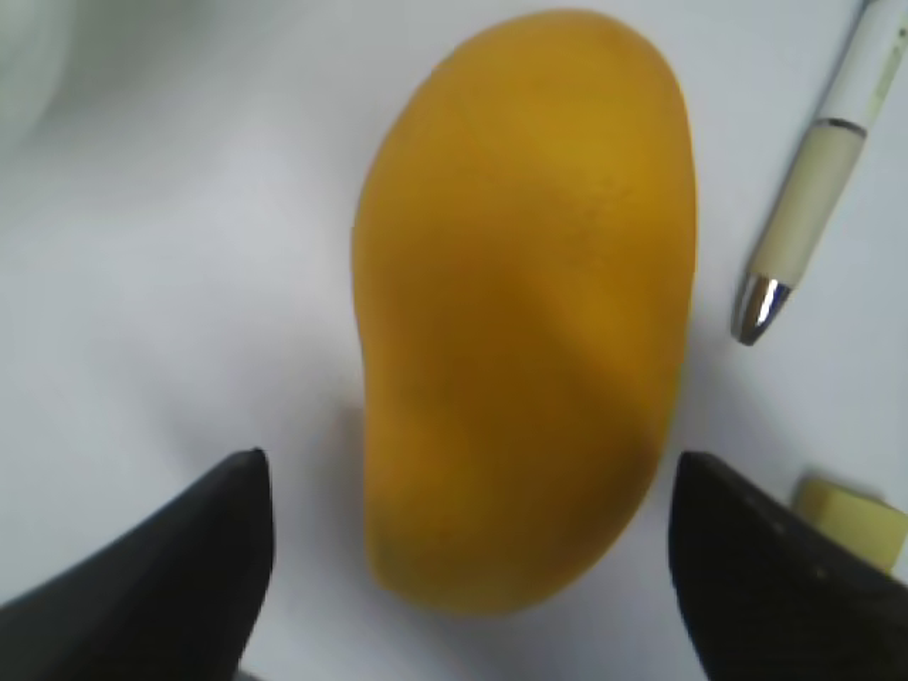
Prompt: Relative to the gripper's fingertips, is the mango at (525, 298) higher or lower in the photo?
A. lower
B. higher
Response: B

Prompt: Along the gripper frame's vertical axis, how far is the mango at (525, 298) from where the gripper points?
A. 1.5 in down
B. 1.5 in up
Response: B

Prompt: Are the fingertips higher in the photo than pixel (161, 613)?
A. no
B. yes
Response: B

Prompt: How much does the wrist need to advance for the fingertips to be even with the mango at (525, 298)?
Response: 0.3 in.

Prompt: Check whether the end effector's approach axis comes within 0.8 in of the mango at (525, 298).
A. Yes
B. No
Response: B

